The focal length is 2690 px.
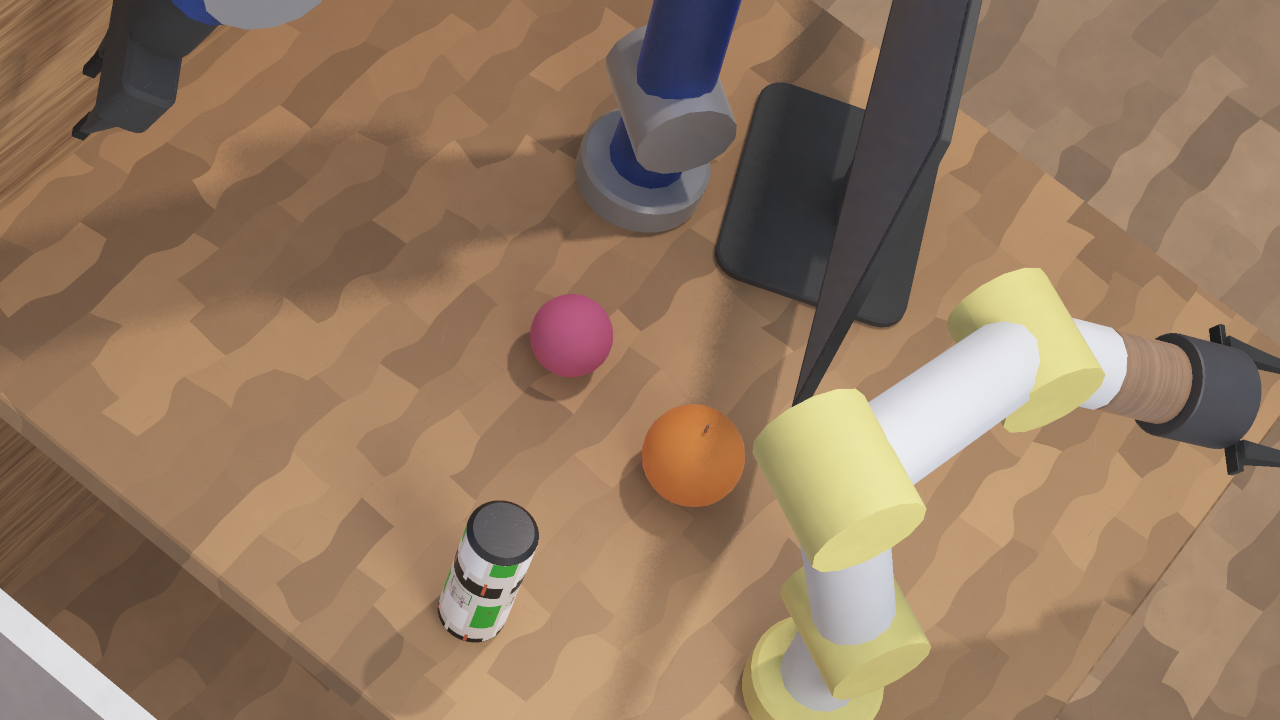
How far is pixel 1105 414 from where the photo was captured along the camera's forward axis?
89.65 inches

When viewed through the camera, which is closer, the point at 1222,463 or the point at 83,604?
the point at 1222,463

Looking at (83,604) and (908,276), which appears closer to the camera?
(908,276)

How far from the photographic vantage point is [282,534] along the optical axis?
80.28 inches

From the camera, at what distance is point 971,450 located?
2.23 m

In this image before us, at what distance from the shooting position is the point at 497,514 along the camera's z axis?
1.94 metres

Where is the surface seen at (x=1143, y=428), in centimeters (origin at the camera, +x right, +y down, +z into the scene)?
(37.1, 5.1, 198.5)

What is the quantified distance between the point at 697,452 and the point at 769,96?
42.3cm

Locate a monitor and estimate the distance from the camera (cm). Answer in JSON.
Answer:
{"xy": [871, 195], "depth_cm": 202.3}

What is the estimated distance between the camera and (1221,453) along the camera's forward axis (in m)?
2.28

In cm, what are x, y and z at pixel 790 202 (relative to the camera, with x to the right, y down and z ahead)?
(12.9, -13.5, 230.7)

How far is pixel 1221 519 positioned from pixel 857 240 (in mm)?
1265

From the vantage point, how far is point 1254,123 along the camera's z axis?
3.48m

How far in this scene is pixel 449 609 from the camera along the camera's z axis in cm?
200.2

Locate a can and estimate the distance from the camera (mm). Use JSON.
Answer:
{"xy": [487, 570], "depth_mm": 1929}

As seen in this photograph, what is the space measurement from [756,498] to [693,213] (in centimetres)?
27.3

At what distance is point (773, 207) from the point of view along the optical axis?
7.546 feet

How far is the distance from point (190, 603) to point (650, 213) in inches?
31.93

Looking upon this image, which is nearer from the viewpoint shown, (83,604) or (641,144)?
(641,144)
